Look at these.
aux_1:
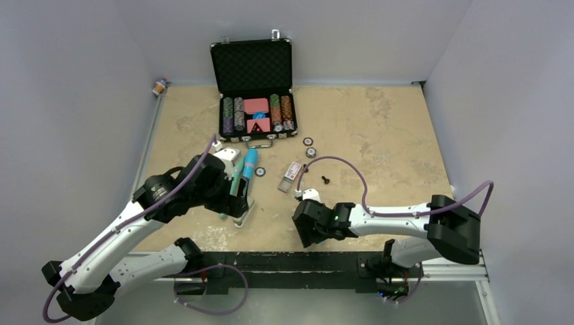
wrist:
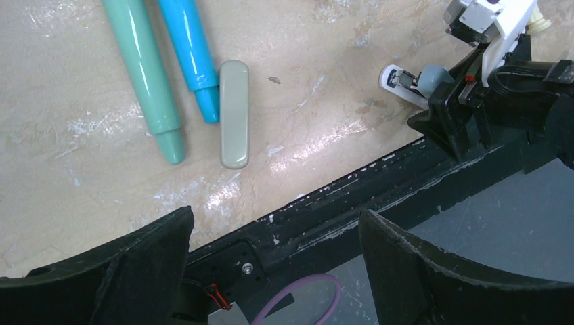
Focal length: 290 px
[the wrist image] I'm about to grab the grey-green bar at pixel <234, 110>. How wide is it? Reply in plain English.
It measures about 2.7 cm.
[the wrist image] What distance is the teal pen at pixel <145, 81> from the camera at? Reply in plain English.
I'd say 26.8 cm.
